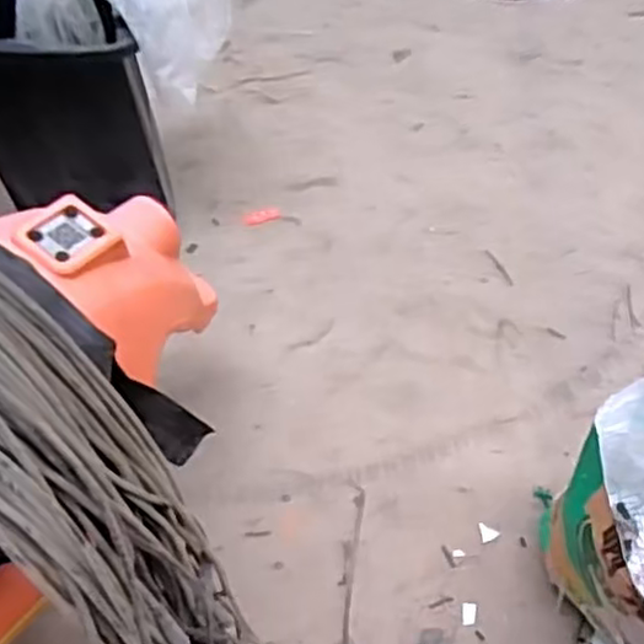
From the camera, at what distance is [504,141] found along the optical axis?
1318 millimetres

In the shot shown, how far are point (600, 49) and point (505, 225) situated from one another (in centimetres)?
54.2

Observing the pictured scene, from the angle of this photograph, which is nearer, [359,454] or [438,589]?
[438,589]

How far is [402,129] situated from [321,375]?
0.524m

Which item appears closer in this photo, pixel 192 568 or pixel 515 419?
pixel 192 568

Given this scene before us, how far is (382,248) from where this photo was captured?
116.6cm

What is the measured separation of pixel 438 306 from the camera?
1078 millimetres

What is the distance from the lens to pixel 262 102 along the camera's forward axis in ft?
4.740

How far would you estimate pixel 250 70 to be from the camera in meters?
1.517

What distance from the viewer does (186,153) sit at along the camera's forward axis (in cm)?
134.0

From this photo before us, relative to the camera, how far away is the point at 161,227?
2.365 ft

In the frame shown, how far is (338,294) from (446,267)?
0.155m

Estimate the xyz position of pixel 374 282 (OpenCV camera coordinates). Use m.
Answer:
(0.073, -0.053, 1.126)

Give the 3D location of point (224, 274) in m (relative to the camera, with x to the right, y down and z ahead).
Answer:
(-0.132, -0.062, 1.144)

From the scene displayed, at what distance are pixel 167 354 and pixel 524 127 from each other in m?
0.702

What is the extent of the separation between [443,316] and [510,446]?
21.8 centimetres

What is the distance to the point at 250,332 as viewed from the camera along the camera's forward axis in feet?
3.516

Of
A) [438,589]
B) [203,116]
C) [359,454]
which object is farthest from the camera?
[203,116]

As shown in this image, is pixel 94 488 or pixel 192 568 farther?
pixel 192 568

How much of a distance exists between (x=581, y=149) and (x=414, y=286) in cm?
40.6

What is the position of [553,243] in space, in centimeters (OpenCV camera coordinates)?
(33.2, -11.1, 115.8)

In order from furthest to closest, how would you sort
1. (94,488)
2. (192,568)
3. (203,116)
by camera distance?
(203,116) → (192,568) → (94,488)

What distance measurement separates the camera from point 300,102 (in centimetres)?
144.1
